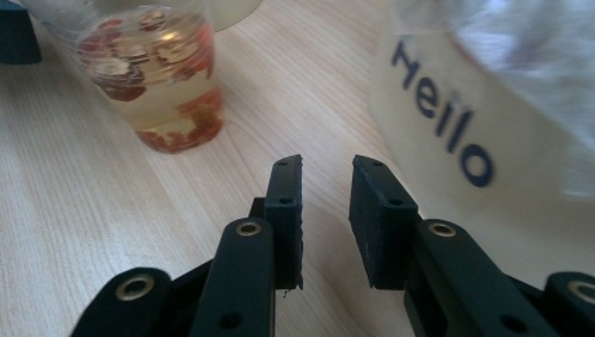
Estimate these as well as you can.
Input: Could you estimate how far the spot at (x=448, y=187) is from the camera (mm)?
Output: 117 millimeters
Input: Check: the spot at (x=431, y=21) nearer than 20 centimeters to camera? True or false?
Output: true
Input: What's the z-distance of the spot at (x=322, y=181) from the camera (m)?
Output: 0.150 meters
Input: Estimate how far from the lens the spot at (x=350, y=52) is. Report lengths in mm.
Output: 204 millimeters
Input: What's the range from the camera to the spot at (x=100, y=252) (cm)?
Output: 12.9 centimeters
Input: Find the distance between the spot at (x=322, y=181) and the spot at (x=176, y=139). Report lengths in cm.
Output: 7.4 centimeters
